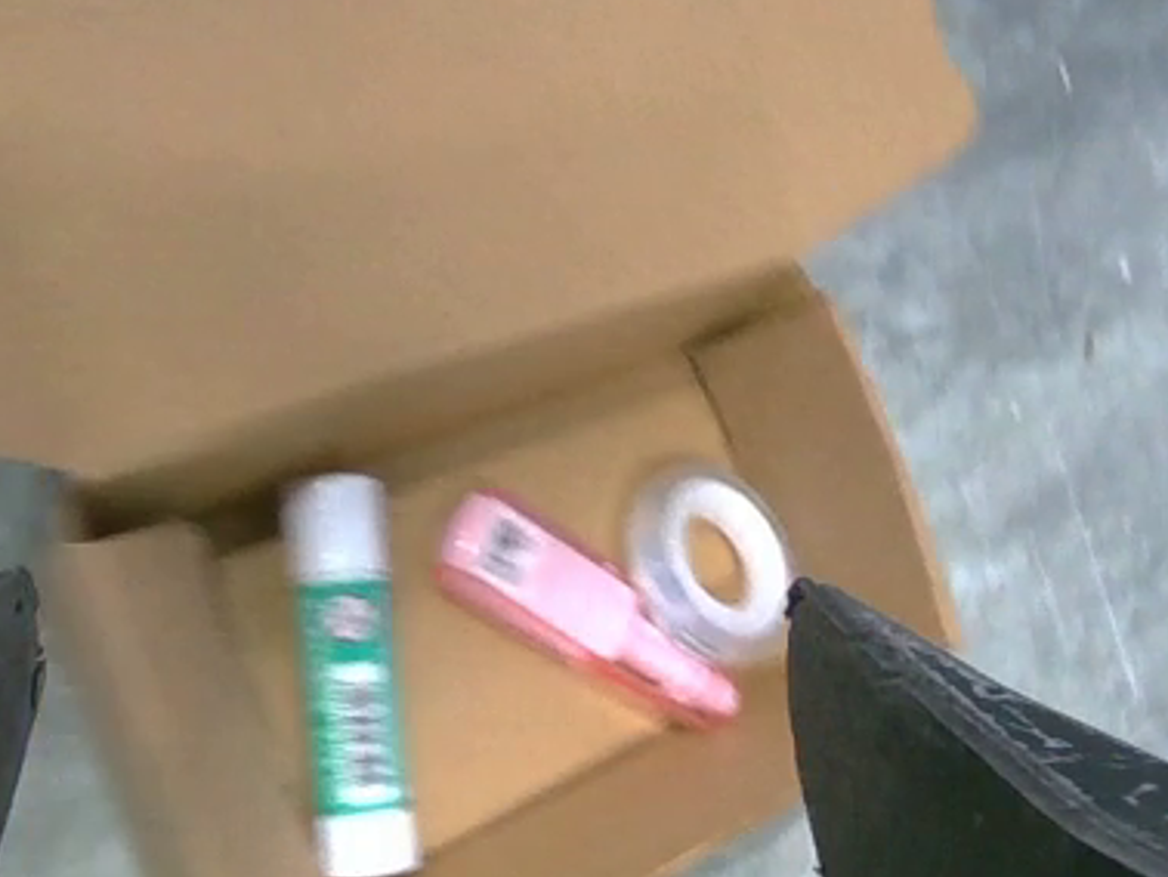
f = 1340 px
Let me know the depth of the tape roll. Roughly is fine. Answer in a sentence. The camera is 32 cm from the tape roll.
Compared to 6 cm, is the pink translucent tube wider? nope
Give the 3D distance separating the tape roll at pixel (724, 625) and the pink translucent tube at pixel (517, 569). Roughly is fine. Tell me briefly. roughly 6 cm
